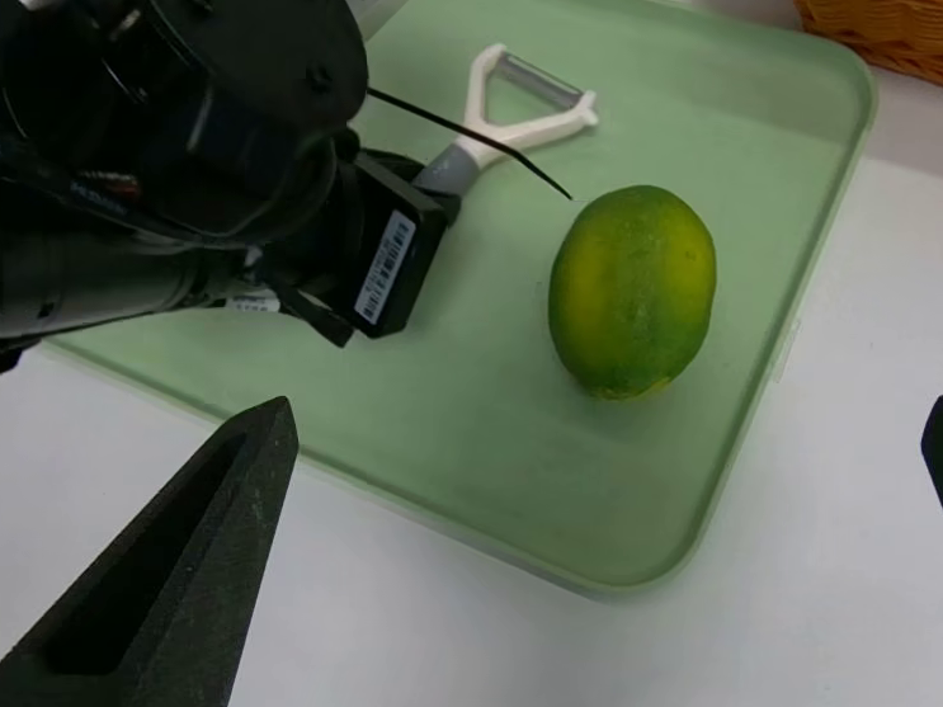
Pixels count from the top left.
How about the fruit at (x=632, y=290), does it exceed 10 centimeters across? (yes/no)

no

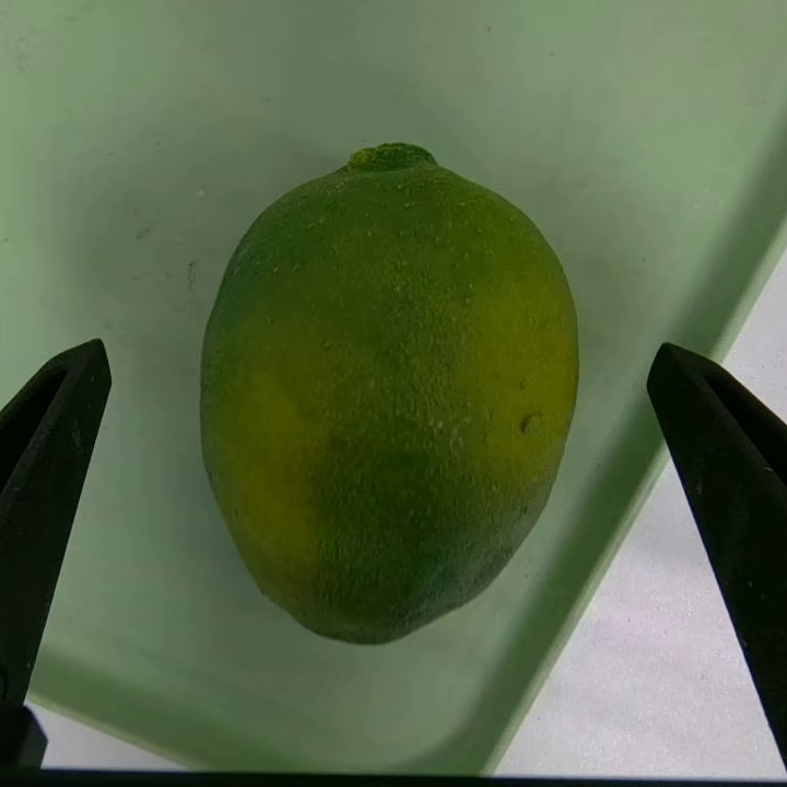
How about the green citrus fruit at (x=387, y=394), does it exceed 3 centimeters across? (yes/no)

yes

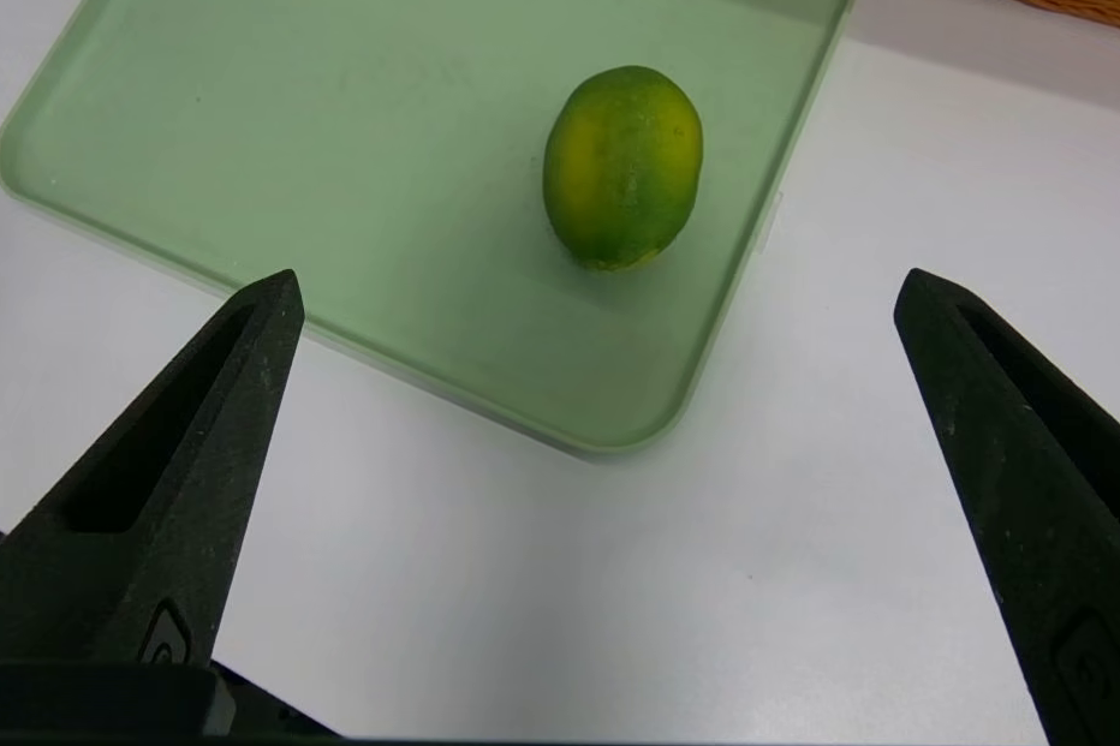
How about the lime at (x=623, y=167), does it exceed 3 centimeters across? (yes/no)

yes

